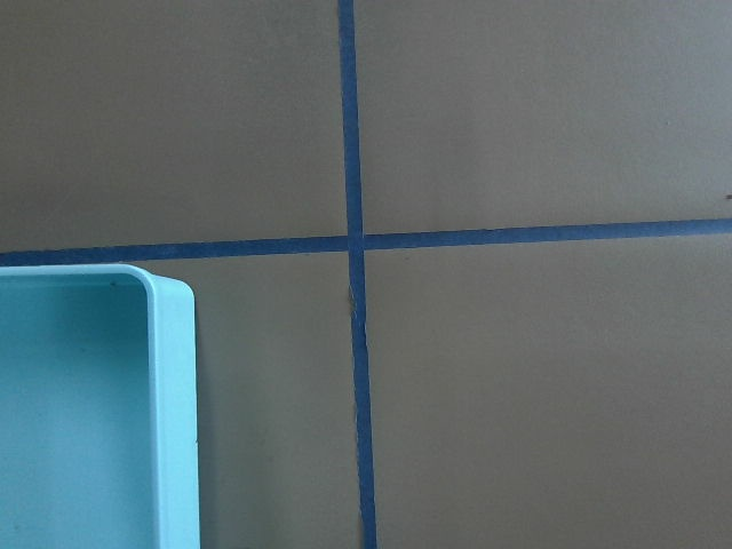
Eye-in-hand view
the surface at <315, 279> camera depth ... 13.8 inches.
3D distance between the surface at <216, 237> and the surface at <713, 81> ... 14.1 inches.
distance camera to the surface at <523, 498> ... 14.2 inches.
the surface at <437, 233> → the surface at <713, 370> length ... 8.6 inches.
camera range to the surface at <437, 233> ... 14.0 inches.
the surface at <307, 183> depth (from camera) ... 13.8 inches.
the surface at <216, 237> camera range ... 13.7 inches.
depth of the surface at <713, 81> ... 14.5 inches.
